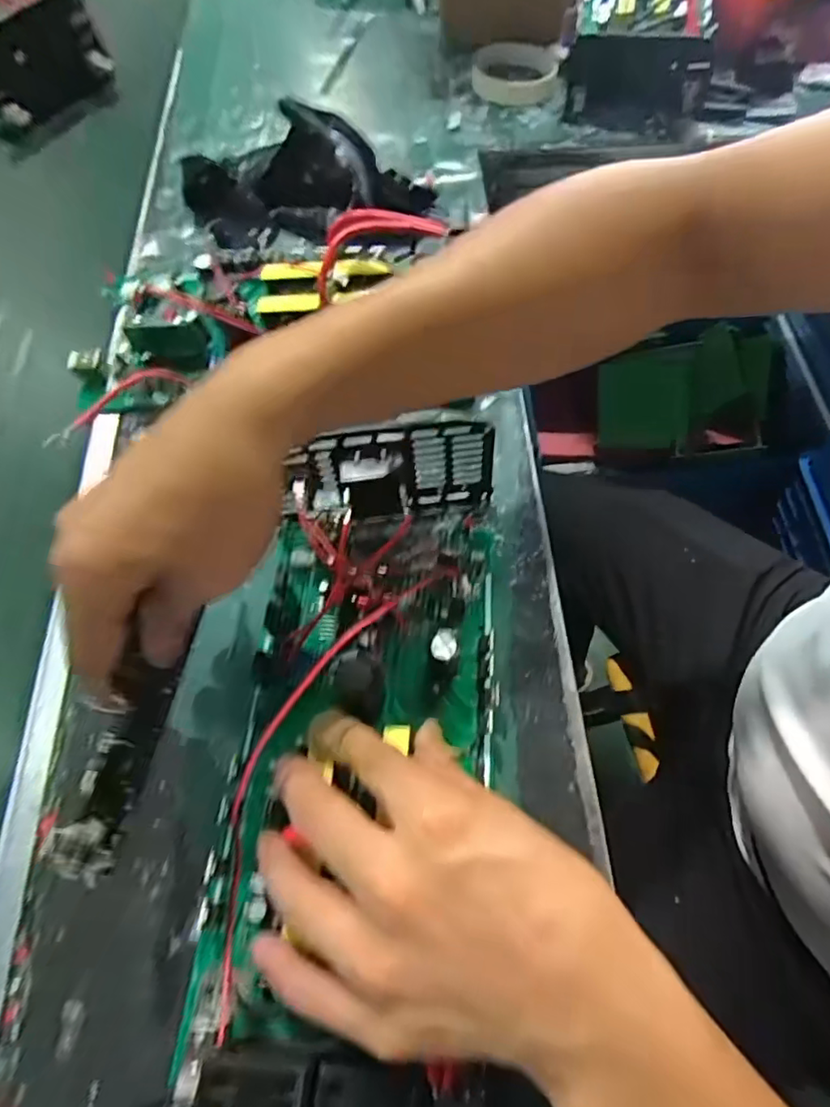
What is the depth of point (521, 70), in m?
0.569
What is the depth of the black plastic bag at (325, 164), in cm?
45.5
